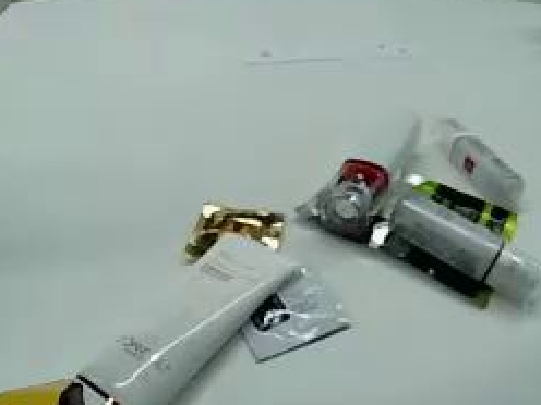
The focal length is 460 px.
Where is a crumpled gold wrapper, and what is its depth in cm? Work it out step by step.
Pixel: (232, 229)
Opposite edges: (193, 232), (282, 232)
Size in pixels = 282 - 193 = 89 px
True size ≈ 6.6 cm
Depth = focal length · true size / size in pixels = 460 · 6.6 / 89 = 34.1 cm
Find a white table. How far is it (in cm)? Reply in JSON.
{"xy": [142, 92], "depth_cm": 50.6}
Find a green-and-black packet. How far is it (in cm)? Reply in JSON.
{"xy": [494, 216], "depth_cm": 37.4}
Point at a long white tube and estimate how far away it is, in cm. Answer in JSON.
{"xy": [182, 349], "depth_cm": 22.4}
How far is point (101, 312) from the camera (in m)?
0.260
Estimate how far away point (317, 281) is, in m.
0.303
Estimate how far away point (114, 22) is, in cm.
72.2
